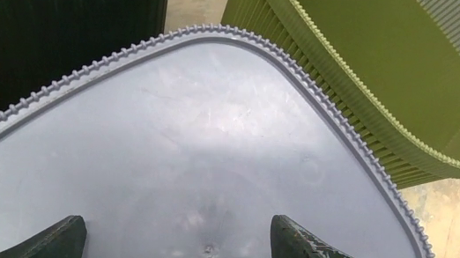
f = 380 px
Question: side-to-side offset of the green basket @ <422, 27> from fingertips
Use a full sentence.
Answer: With respect to the gripper tips, the lateral displacement of the green basket @ <422, 27> is 23.3 cm to the right.

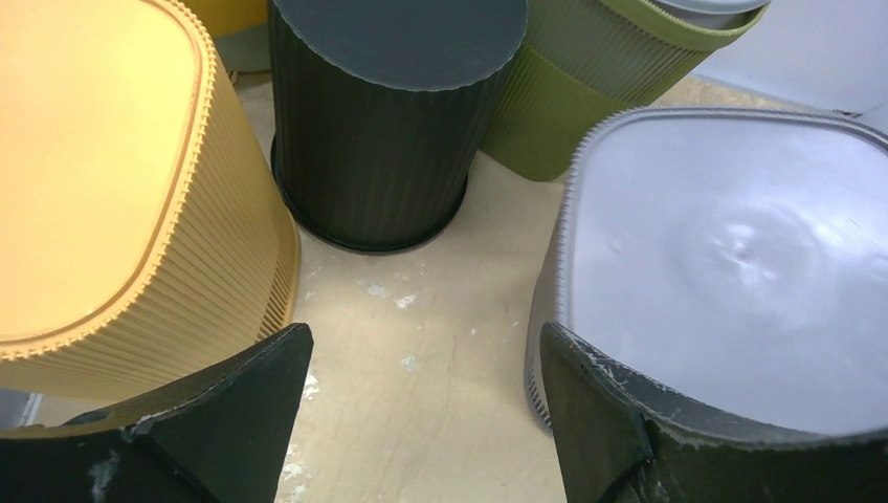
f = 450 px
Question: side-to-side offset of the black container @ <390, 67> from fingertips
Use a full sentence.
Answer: With respect to the gripper tips, the lateral displacement of the black container @ <390, 67> is 3.1 cm to the left.

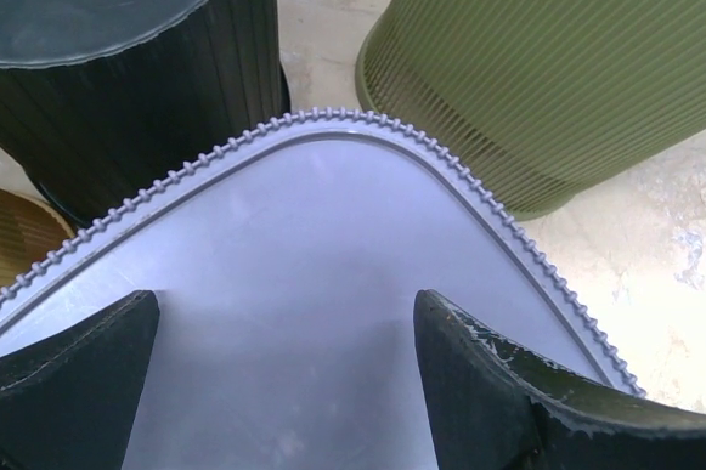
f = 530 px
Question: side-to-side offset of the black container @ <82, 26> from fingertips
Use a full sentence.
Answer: With respect to the gripper tips, the lateral displacement of the black container @ <82, 26> is 7.8 cm to the left.

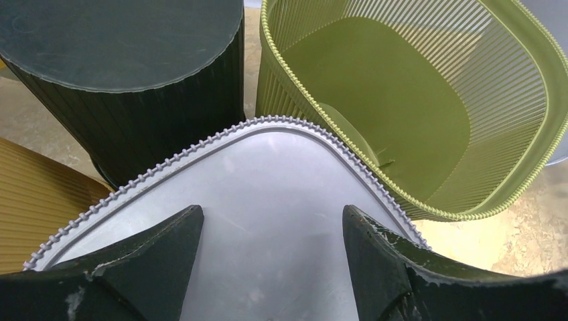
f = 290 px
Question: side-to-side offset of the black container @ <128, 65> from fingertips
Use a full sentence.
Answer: With respect to the gripper tips, the lateral displacement of the black container @ <128, 65> is 10.2 cm to the left.

